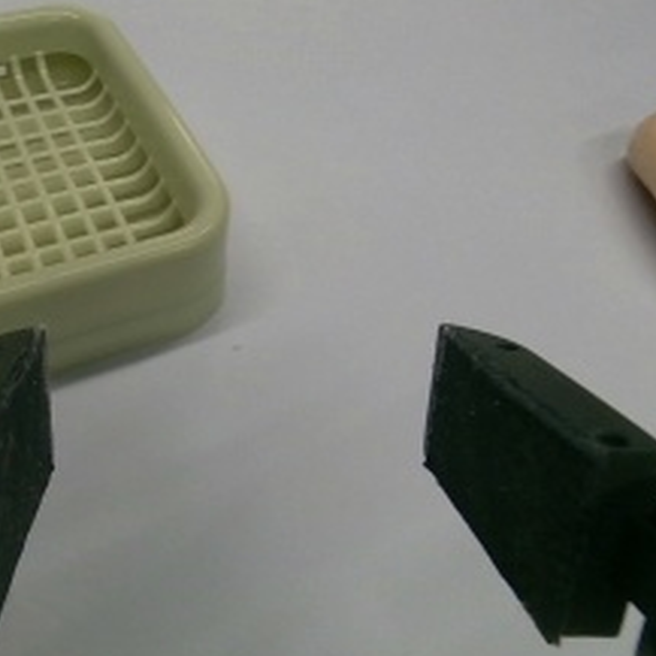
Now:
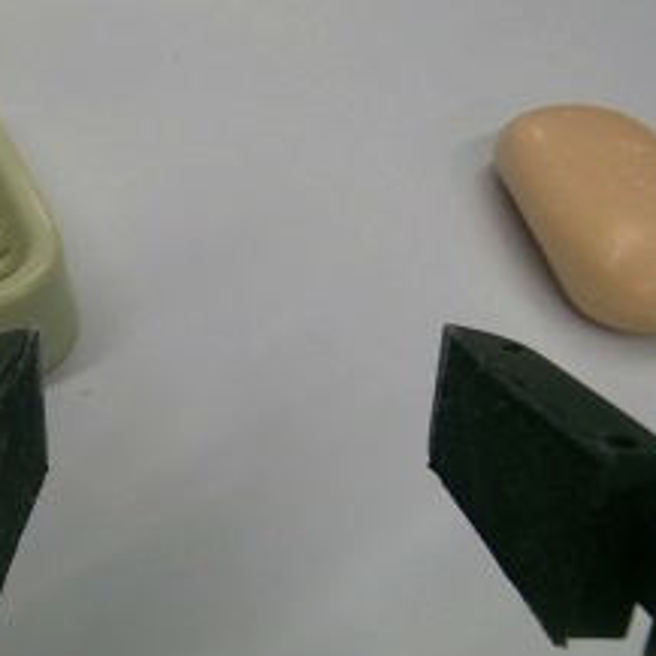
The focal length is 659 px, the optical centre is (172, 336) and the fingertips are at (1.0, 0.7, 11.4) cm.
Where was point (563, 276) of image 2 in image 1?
out of view
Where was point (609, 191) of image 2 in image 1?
out of view
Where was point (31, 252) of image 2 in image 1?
[198, 209]
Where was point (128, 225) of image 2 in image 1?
[264, 196]
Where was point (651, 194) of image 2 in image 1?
out of view
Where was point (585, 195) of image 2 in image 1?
out of view
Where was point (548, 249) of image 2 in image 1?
out of view
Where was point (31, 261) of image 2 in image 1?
[198, 218]
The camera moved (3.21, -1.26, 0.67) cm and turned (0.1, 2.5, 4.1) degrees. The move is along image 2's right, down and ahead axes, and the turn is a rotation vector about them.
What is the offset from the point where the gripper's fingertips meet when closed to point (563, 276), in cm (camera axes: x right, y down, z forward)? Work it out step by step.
Match in image 1: out of view, so can't triangulate
Depth by eye ≈ 19.1 cm
Right of the camera = (x − centre x) × depth ÷ focal length = (563 − 172) × 19.1 ÷ 659 = 11.3 cm
Down from the camera = (y − centre y) × depth ÷ focal length = (276 − 336) × 19.1 ÷ 659 = -1.7 cm
Offset = (right, down, depth) − fingertips = (11.3, -1.7, 19.1) − (1.0, 0.7, 11.4) = (10.3, -2.4, 7.7) cm
If I closed now, would that point be between the fingertips? no
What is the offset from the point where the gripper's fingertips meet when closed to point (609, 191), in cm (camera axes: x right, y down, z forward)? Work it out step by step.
Match in image 1: out of view, so can't triangulate
Depth by eye ≈ 19.2 cm
Right of the camera ≈ 12.9 cm
Down from the camera ≈ -4.3 cm
Offset = (right, down, depth) − fingertips = (12.9, -4.3, 19.2) − (1.0, 0.7, 11.4) = (11.9, -5.0, 7.8) cm
If I closed now, would that point be between the fingertips? no
